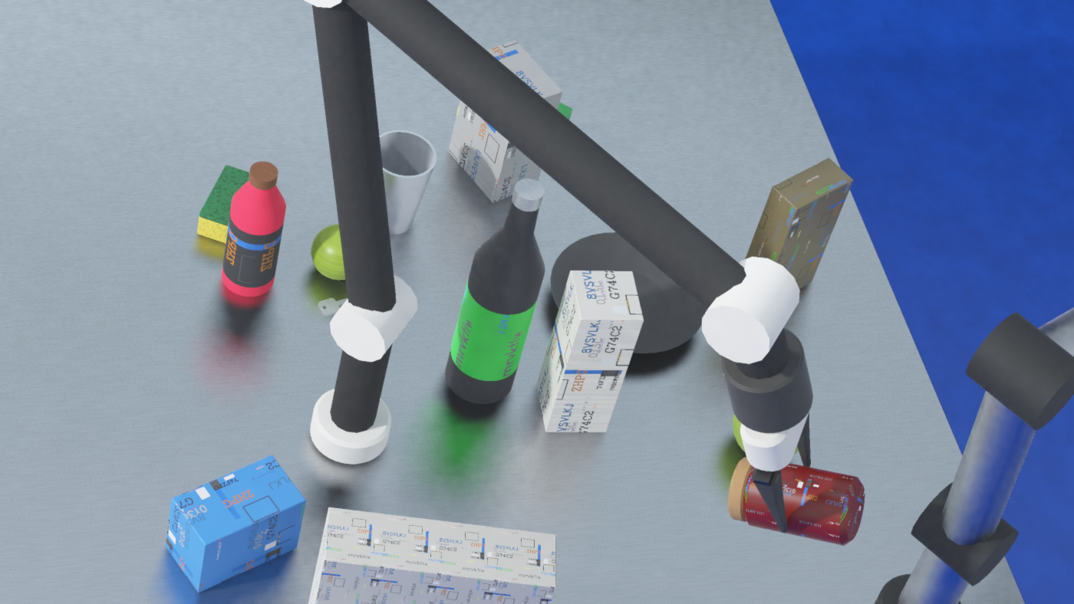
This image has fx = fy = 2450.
The box @ [801, 219] has a depth from the camera of 2.73m.
From the camera's viewpoint, the closer of the key @ [331, 306] and the surface at [365, 97] is the surface at [365, 97].
Measured from the camera, the jar @ [805, 503] is 2.31m away.
Seen from the camera, the surface at [253, 212] lies at a depth of 2.61m.
The depth of the surface at [587, 494] is 2.61m.
The camera is separated from the surface at [735, 528] by 2.62m.
The direct distance between the box @ [801, 219] and the jar @ [805, 503] works out to 0.51m.
From where the picture was taken, the surface at [274, 274] is about 2.71m away.
